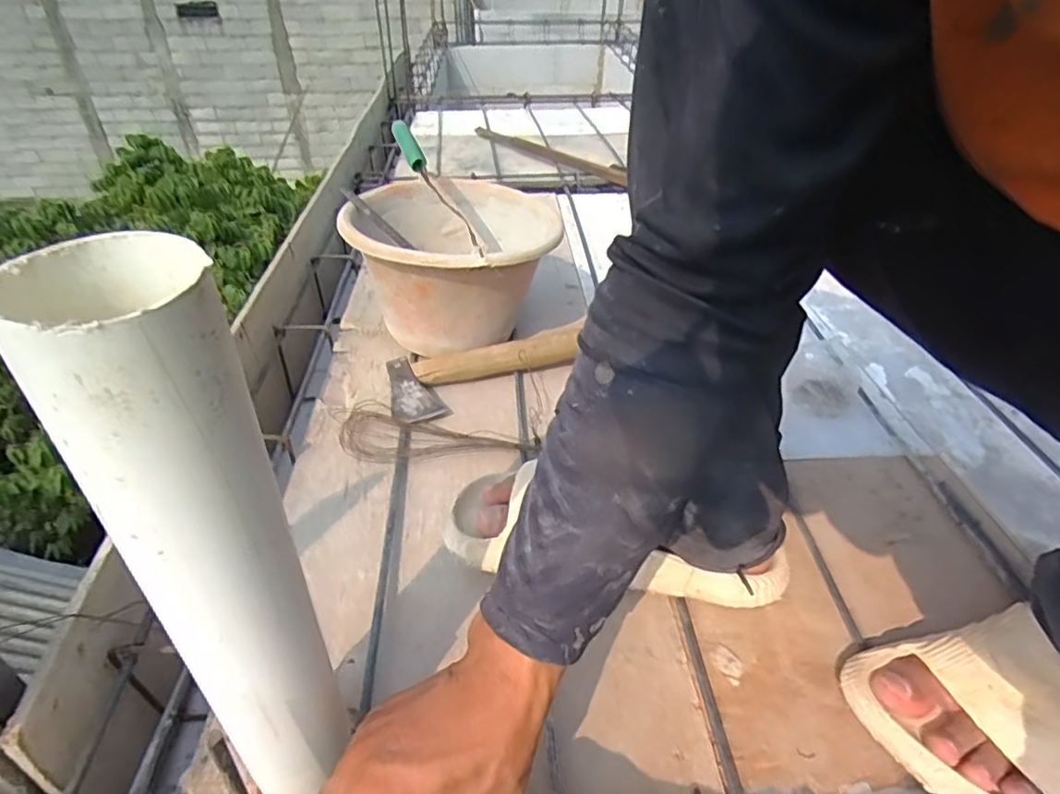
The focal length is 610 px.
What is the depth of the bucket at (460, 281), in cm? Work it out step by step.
Edges: (336, 229), (563, 229)
Real span ≈ 28.6 cm
Span in pixels = 563 - 336 = 227 px
Distance = focal length * real span / span in pixels = 610 * 28.6 / 227 = 76.9 cm
